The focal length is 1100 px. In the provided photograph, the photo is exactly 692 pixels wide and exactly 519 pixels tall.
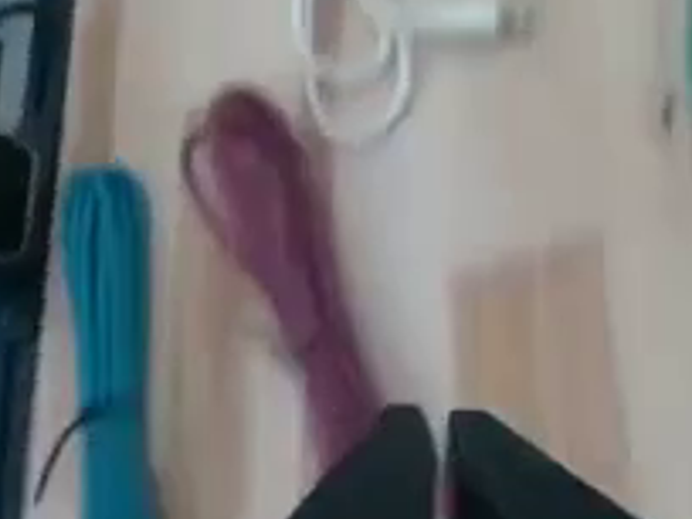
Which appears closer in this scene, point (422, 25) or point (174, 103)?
point (422, 25)

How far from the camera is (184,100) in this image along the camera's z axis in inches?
13.57

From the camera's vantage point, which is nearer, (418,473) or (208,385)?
(418,473)

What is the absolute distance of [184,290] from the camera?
12.35 inches

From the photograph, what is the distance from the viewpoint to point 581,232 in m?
0.249

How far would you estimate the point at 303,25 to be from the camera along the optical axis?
1.061 ft

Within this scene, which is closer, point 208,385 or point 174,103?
point 208,385

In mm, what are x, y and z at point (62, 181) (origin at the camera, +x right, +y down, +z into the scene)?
(-92, -25, 358)

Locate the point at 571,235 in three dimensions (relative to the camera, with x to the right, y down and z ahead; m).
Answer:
(0.051, -0.005, 0.249)

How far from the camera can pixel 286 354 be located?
284 mm

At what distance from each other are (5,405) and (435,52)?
0.555ft

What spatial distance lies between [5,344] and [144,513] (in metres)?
0.091

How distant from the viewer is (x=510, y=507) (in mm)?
81

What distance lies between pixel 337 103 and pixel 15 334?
0.128m

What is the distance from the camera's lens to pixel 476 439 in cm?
9.6

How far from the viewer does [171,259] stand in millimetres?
321

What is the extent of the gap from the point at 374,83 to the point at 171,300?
8.4cm
